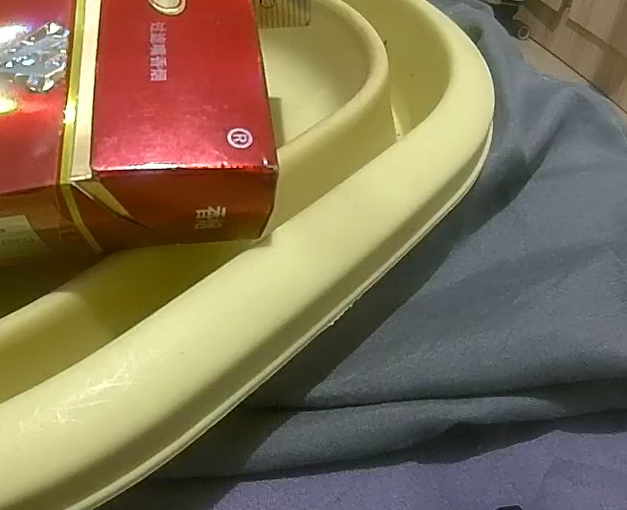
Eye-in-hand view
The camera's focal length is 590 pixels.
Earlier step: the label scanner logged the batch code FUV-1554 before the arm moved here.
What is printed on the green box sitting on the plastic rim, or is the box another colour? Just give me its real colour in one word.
Red
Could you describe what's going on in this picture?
A shiny red box with gold trim rests on a pale yellow plastic item with a curved, rounded rim. Beneath it is rumpled grey-blue cloth, with a purplish fabric along the bottom. A wood-grain surface shows in the upper right corner.
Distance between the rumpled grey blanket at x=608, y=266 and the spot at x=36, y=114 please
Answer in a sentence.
The estimated distance from the spot at x=36, y=114 to the rumpled grey blanket at x=608, y=266 is 149 millimeters.
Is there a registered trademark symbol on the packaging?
Yes, a circled R is printed near one corner.
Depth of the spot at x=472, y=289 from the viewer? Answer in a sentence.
By my estimate, the spot at x=472, y=289 is 147 millimeters from the camera.
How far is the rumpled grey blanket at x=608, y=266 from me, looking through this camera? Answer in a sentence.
The range from the camera to the rumpled grey blanket at x=608, y=266 is 157 millimeters.
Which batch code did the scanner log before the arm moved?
The scanner logged batch code FUV-1554.
